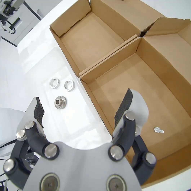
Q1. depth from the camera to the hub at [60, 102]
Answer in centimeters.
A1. 32.6

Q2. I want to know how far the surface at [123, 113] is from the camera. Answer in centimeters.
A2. 9.3

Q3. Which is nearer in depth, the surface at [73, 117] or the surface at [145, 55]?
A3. surface at [145, 55]

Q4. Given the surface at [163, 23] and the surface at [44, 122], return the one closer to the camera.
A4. surface at [163, 23]

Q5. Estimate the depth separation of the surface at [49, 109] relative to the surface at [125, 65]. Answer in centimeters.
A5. 5.6

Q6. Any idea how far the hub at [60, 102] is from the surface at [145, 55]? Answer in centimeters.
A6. 33.2

